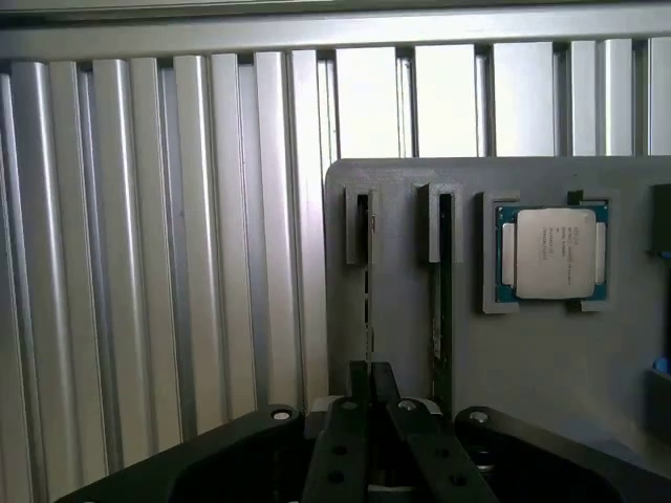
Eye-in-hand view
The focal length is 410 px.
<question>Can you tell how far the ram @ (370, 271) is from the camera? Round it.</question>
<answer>20 centimetres</answer>
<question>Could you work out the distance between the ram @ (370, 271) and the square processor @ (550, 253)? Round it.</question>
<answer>8 centimetres</answer>
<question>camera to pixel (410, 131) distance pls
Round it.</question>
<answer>21 centimetres</answer>
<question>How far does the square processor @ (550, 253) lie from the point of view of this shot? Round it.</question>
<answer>19 centimetres</answer>
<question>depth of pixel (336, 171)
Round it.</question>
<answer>20 centimetres</answer>
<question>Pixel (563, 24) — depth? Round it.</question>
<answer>21 centimetres</answer>
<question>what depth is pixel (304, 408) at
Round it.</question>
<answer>21 centimetres</answer>
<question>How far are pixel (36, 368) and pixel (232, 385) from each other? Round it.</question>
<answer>10 centimetres</answer>
